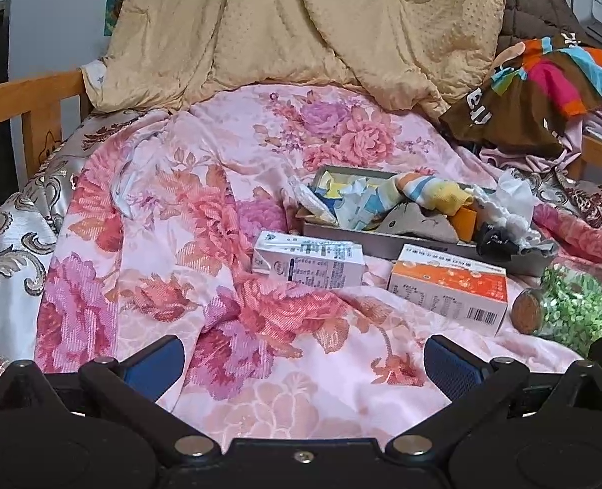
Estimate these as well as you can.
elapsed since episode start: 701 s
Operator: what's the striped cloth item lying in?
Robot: It's in the shallow grey box, with other mixed items.
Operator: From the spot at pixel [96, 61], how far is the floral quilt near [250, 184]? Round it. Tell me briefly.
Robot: 55 centimetres or so.
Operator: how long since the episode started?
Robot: It's been 701 s since the episode started.
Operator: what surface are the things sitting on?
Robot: They're on a pink floral cover, on what looks like a bed or sofa.
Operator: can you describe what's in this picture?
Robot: A gripper camera view of a pink floral cover with two small cartons, a shallow grey box full of mixed items and a green plant-like object on it, with more fabric behind.
